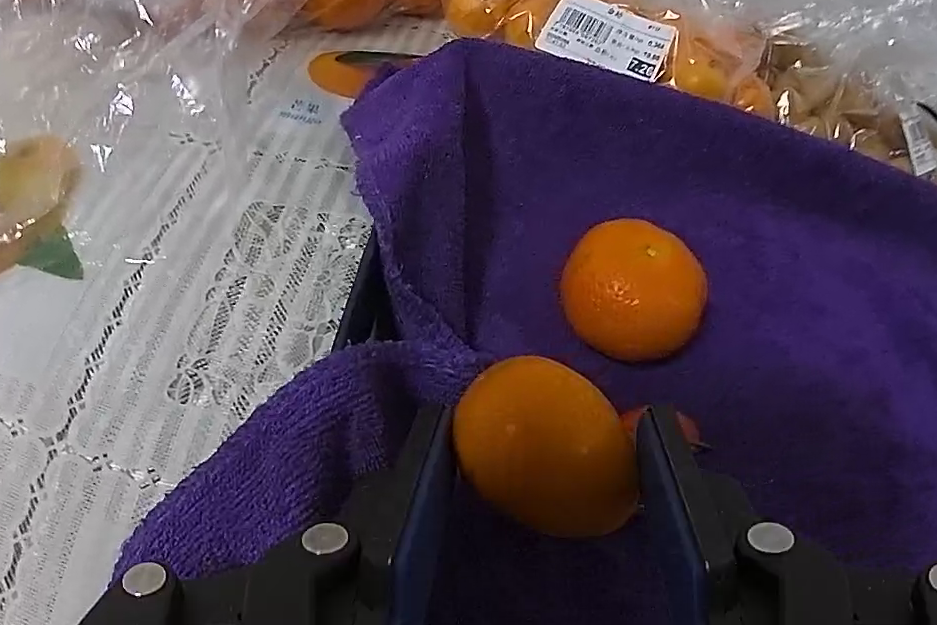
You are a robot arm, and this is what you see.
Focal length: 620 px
<question>With the gripper opened to 0.7 inches, will the small orange at 635,290 fit between the fingers?</question>
<answer>no</answer>
<question>The purple towel is how far from the camera? A rough figure will do.</question>
<answer>approx. 9 inches</answer>
<question>distance camera the small orange at 635,290
A rough figure will do.</question>
<answer>approx. 6 inches</answer>
